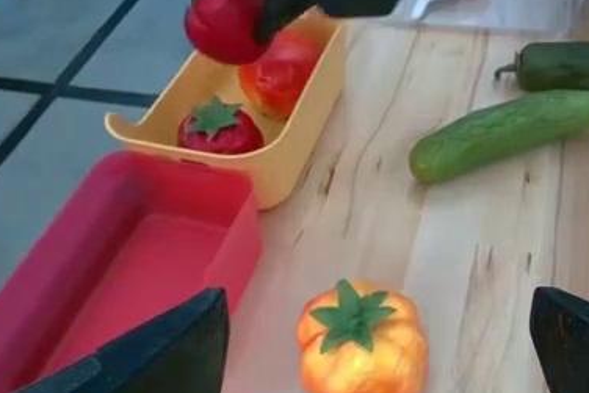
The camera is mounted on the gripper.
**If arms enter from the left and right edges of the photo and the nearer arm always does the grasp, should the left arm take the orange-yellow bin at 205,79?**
yes

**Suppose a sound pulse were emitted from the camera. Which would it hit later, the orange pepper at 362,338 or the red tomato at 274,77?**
the red tomato

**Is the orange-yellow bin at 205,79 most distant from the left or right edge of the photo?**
right

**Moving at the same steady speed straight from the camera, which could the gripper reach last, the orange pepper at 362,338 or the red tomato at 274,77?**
the red tomato

